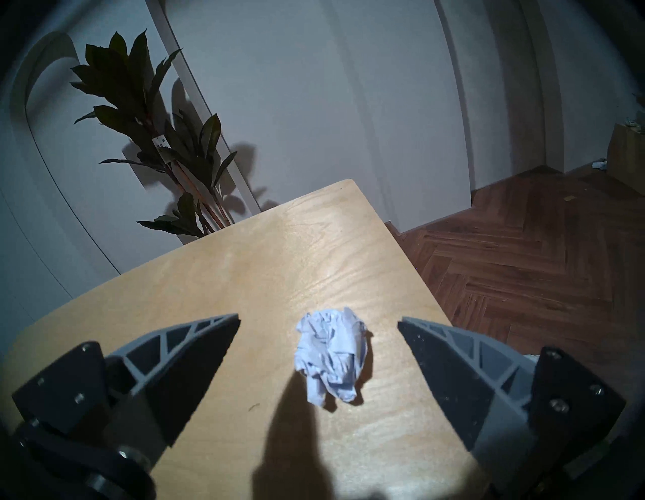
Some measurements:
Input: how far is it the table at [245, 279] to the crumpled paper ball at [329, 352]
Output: 6.4 inches.
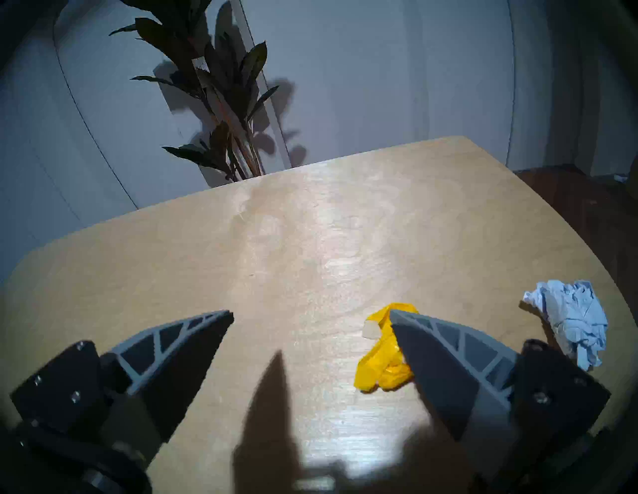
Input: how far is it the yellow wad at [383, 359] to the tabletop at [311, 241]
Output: 5.4 inches.
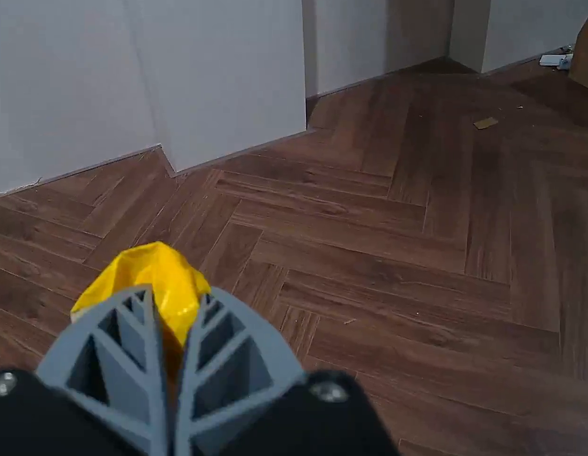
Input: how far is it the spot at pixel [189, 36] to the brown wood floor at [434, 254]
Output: 34.2 inches.
